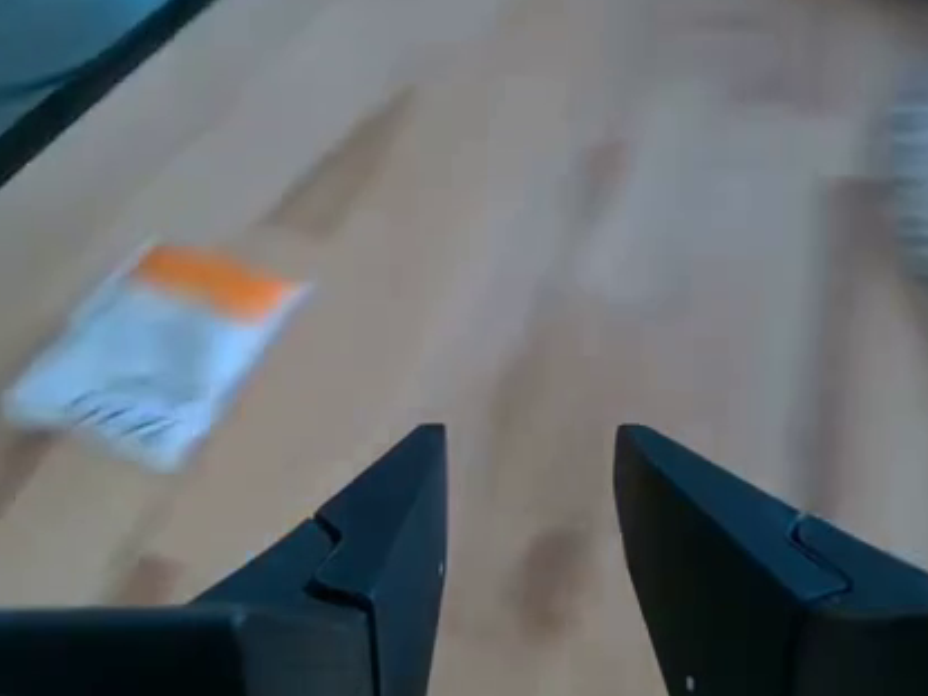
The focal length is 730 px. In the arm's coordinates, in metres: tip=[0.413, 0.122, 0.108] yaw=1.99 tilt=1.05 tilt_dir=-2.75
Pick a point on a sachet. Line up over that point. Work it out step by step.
Sachet: pixel (153, 350)
Spot straight below the gripper: (496, 663)
Offset right in the picture ≈ -0.113 m
Offset up in the picture ≈ 0.094 m
Picture right, in the arm's axes = (cos(yaw), sin(yaw)) = (cos(1.99), sin(1.99)) = (-0.407, 0.913)
Picture up, in the arm's axes = (-sin(yaw), cos(yaw)) = (-0.913, -0.407)
Move = offset right × picture right + offset up × picture up = -0.113 × (-0.407, 0.913) + 0.094 × (-0.913, -0.407) = (-0.040, -0.141) m
Target = tip + move = (0.413, 0.122) + (-0.040, -0.141) = (0.373, -0.019) m
Length of the move = √((-0.040)² + (-0.141)²) = 0.147 m
Lined up before the move (within 0.02 m)? 0.147 ≥ 0.02, so no
